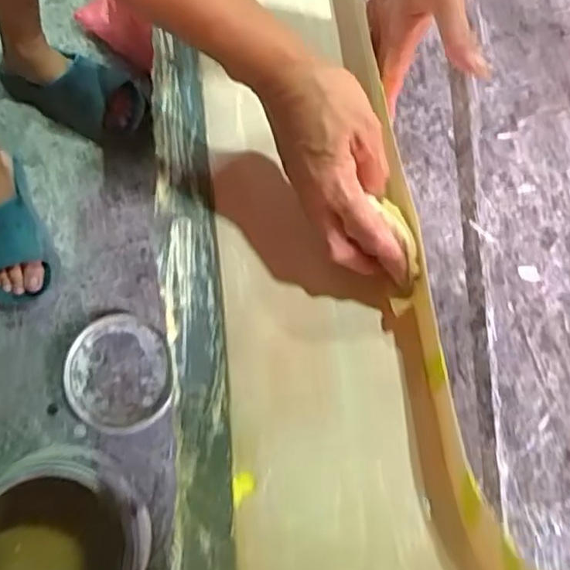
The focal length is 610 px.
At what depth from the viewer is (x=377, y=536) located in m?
0.38

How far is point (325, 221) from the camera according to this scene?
15.50 inches

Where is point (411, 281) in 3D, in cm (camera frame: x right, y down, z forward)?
(8.0, -0.4, 40.3)

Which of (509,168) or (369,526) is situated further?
(509,168)

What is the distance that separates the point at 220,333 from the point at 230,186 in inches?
4.40

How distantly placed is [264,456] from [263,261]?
0.423ft

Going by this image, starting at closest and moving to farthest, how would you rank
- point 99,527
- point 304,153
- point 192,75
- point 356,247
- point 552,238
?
point 304,153 < point 356,247 < point 192,75 < point 99,527 < point 552,238

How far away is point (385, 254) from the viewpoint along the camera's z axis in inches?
15.46

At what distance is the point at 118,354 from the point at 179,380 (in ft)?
1.51

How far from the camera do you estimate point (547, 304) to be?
0.92 m

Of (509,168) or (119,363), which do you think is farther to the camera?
(509,168)

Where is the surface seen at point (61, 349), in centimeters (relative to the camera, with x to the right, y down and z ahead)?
(-29.6, 8.3, 80.4)

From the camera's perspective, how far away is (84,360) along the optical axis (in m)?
0.80

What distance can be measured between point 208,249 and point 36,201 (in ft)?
1.78

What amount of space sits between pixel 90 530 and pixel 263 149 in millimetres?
500

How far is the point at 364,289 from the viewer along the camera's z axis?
0.43m

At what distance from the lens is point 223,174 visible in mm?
458

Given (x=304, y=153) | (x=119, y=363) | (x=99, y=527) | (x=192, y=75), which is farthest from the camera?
(x=119, y=363)

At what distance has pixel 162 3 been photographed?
30.9 centimetres

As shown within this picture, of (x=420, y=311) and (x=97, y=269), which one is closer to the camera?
(x=420, y=311)

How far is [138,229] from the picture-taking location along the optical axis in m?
0.88

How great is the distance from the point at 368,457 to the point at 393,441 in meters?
0.02

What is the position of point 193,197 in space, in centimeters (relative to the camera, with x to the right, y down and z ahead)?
(-6.7, -6.4, 43.5)
